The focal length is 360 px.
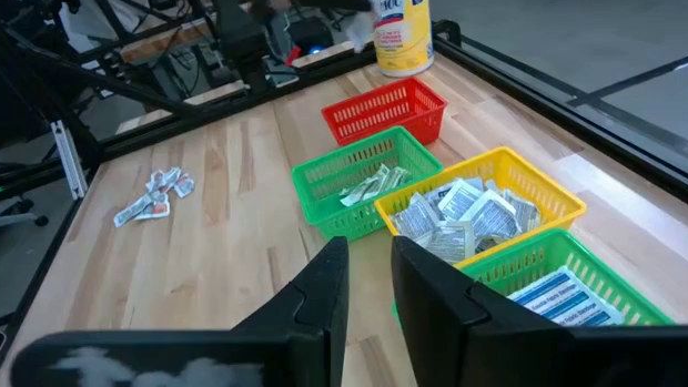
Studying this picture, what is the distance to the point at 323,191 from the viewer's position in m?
0.453

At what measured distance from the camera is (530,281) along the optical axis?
11.63 inches

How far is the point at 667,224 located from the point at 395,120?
0.343 metres

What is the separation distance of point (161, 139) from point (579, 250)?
2.369 ft

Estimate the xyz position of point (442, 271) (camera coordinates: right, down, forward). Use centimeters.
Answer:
(2.3, 1.8, 8.3)

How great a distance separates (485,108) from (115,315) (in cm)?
54.7

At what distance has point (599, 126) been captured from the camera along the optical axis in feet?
1.363

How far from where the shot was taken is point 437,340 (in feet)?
0.252

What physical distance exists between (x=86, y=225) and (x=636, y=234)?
2.332 feet

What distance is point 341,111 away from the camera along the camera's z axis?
53.1 centimetres

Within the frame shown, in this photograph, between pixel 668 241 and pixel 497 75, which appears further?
pixel 497 75

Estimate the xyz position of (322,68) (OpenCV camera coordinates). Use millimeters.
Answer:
(-44, -258, 739)

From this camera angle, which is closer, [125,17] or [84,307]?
[84,307]

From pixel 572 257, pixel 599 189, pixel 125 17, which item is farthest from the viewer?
pixel 125 17

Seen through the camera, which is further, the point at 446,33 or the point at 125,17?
the point at 125,17

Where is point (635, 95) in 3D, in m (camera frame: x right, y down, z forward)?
(1.380, -0.463, 1.688)

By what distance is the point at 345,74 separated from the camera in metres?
0.727

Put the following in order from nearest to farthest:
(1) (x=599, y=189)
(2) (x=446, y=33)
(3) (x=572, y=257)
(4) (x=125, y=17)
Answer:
(3) (x=572, y=257)
(1) (x=599, y=189)
(2) (x=446, y=33)
(4) (x=125, y=17)

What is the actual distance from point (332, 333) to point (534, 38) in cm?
282.8

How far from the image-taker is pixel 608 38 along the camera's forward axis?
2135mm

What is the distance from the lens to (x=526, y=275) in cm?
29.1

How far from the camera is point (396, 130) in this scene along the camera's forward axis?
442 millimetres

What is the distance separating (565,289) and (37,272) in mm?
643
